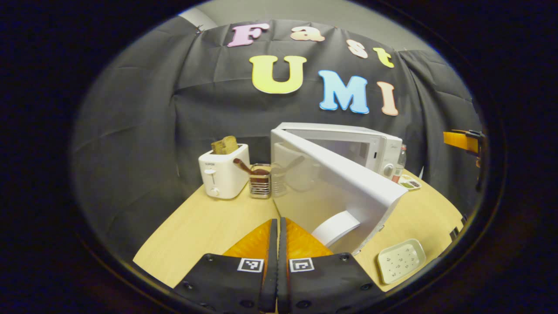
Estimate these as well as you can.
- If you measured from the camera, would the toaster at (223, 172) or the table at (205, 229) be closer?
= table
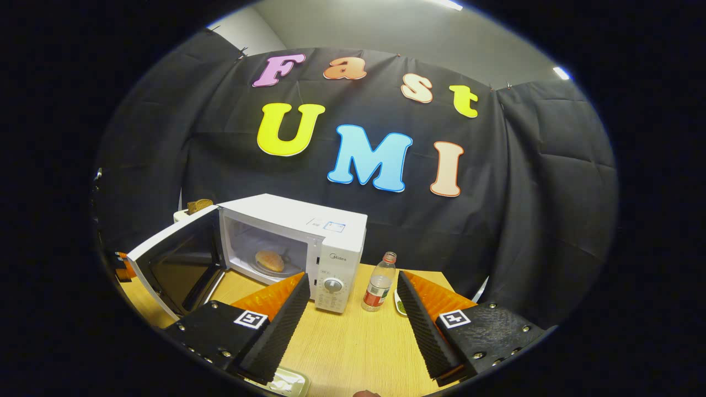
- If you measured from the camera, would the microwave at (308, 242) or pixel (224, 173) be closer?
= microwave at (308, 242)
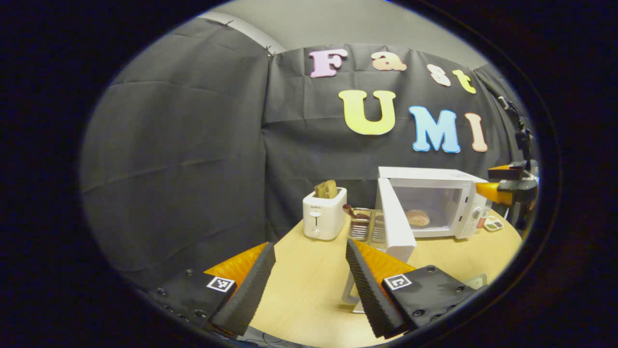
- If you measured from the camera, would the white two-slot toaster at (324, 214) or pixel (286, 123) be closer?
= white two-slot toaster at (324, 214)
